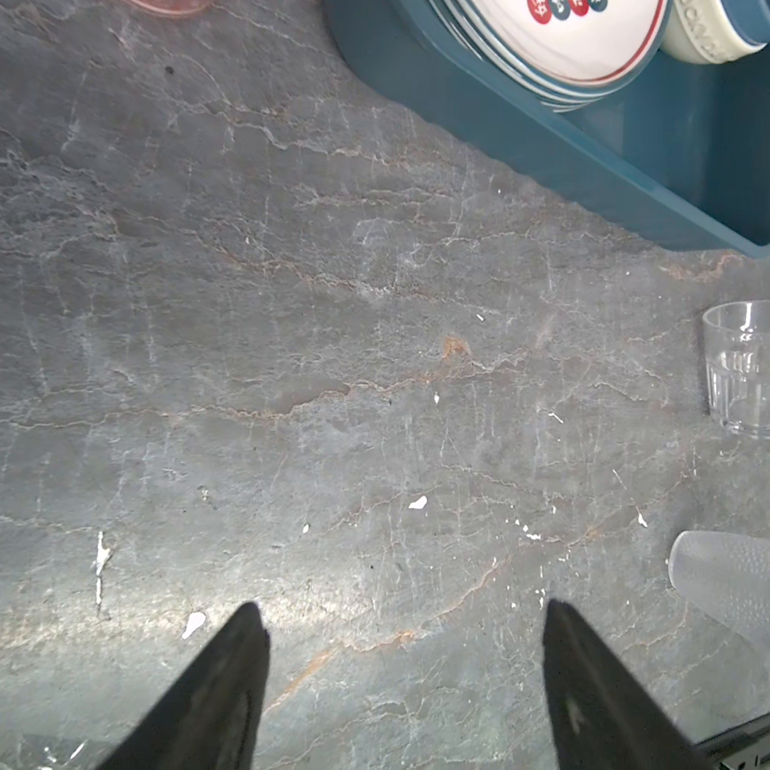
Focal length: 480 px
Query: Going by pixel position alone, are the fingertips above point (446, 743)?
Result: Yes.
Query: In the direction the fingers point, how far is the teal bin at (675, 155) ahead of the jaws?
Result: 34 centimeters.
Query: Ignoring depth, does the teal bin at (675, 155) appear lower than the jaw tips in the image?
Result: No.
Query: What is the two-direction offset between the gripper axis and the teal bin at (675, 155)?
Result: Right: 22 centimeters / up: 5 centimeters.
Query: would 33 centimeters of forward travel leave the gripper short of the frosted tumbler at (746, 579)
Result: No.
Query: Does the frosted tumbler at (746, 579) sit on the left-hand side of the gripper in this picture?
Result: No.
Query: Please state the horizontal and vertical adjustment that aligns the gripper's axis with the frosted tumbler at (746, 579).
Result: Right: 25 centimeters / down: 21 centimeters.
